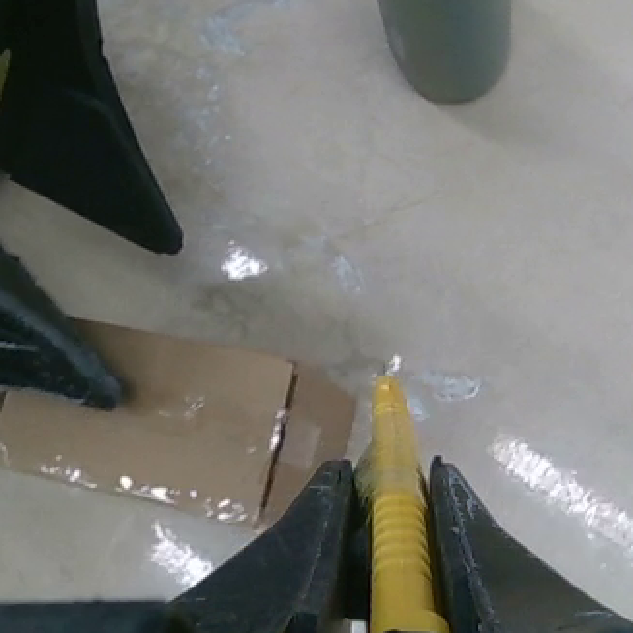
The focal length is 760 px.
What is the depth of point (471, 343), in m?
0.367
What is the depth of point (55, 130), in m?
0.272
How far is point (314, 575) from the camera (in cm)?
8.9
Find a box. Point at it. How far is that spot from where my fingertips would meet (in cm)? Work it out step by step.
Where the fingertips would meet: pixel (391, 479), depth ~ 14.9 cm
Box: pixel (221, 432), depth ~ 26.8 cm
Ahead = object depth - fingertip depth = 26.8 - 14.9 = 11.9 cm
Right of the fingertips ~ -6.1 cm
Down from the fingertips ~ -0.2 cm
Distance = sqrt(ahead**2 + right**2 + down**2) = sqrt(11.9**2 + (-6.1)**2 + (-0.2)**2) = 13.4 cm
